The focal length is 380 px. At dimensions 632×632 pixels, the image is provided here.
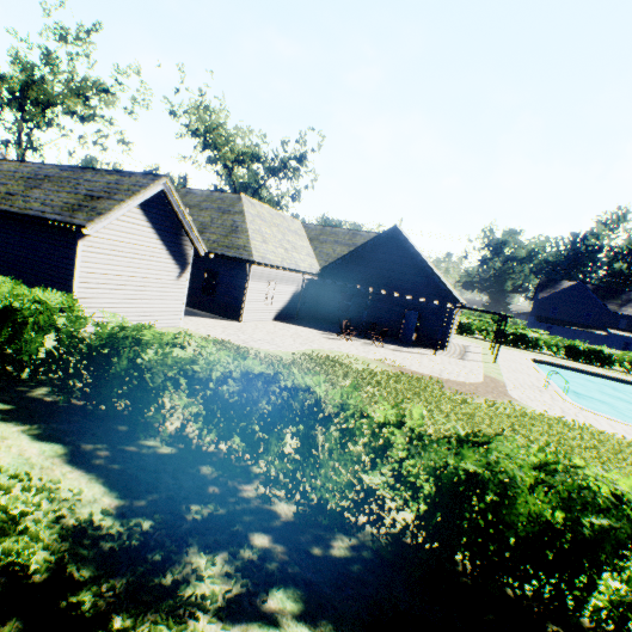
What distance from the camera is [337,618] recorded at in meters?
3.78

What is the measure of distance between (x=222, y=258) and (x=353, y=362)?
957cm

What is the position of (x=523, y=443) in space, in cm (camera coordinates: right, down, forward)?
(554, 346, 1055)

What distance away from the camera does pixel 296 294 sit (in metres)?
26.8

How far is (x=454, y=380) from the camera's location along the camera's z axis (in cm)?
1738

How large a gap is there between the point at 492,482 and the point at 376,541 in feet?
6.05

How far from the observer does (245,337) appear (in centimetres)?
1715

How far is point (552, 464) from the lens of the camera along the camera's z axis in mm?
4727

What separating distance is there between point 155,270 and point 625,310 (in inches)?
3143

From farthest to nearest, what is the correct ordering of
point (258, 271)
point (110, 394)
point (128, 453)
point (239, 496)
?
point (258, 271) → point (110, 394) → point (128, 453) → point (239, 496)

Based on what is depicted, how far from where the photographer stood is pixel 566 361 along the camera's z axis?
37.7 meters

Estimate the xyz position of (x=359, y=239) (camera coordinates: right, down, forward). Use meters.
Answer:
(3.51, -6.40, 32.92)

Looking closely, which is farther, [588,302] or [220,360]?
[588,302]

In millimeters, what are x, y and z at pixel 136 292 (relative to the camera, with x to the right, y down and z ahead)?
(-6763, -879, 13971)

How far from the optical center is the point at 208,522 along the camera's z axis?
4.63m

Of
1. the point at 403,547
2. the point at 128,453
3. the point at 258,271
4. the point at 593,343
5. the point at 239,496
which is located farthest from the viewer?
the point at 593,343

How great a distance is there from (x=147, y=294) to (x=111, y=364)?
8.71 meters

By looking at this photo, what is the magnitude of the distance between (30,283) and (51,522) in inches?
455

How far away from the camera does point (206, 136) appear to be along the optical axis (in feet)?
154

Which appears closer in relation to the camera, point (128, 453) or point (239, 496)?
point (239, 496)

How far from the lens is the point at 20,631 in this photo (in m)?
2.74

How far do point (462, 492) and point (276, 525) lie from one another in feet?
7.92

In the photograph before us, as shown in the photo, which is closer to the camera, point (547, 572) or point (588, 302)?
point (547, 572)
